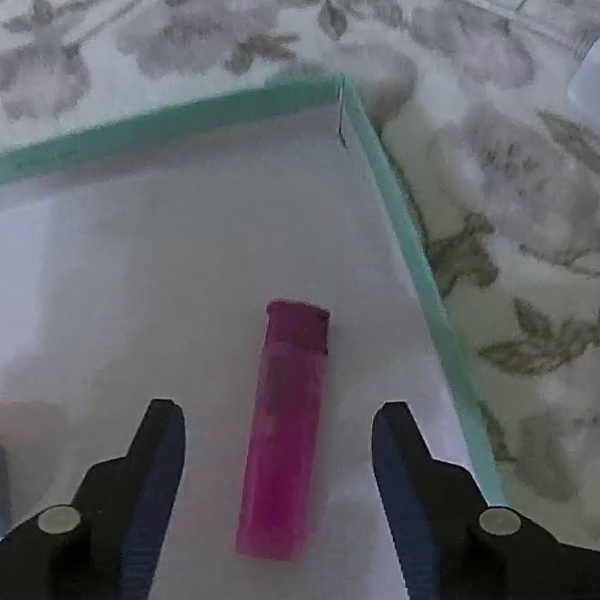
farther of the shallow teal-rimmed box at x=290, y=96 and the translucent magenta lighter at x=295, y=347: The shallow teal-rimmed box
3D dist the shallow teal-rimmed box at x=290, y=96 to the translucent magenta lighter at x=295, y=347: 9 centimetres
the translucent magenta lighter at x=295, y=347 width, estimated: 2 centimetres
